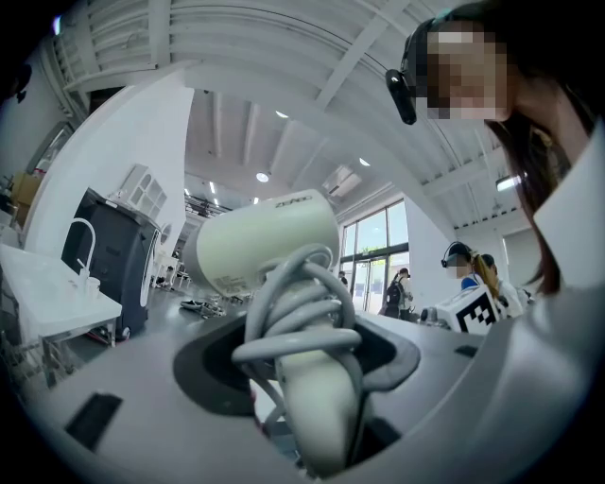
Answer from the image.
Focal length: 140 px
The picture puts the surface at 345,262 at a depth of 6.33 m.
The camera sees the surface at 352,139 at a depth of 1.25 m.
The surface at 326,193 sits 6.73 m from the camera.
The distance from the camera to the surface at 210,150 is 5.40 m.
Looking at the surface at 268,153 and the surface at 221,301, the one further back is the surface at 268,153.
The distance from the surface at 345,262 to the surface at 221,301 is 5.17 m.
